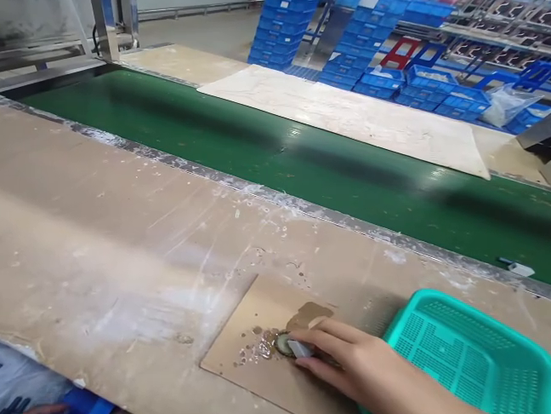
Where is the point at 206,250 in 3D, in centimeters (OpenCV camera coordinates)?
(-10.0, 8.3, 37.6)

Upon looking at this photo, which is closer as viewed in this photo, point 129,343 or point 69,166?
point 129,343

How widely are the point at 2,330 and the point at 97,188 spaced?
0.272 metres

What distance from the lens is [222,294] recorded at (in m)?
0.336

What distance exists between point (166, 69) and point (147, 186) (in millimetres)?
680

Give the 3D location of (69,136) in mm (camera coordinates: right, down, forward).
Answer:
(-401, -184, 459)

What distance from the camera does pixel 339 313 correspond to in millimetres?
372

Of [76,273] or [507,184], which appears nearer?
[76,273]

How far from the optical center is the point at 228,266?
0.369 m

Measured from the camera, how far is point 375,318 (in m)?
0.388

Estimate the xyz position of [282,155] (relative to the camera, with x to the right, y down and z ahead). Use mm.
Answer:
(10, -151, 627)

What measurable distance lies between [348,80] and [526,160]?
243.3cm

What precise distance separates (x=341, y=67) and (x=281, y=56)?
0.593m

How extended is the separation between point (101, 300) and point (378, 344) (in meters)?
0.289

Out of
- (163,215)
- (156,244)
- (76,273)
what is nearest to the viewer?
(76,273)

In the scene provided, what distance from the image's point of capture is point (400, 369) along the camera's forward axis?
0.246 m

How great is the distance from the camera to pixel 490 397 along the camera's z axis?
355mm

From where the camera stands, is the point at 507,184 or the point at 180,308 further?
the point at 507,184

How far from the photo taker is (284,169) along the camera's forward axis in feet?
1.921

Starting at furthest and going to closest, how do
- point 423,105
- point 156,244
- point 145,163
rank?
point 423,105 > point 145,163 > point 156,244

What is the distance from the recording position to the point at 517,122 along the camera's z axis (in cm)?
386.1

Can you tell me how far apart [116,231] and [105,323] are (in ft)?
0.516

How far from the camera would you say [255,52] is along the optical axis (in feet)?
8.795
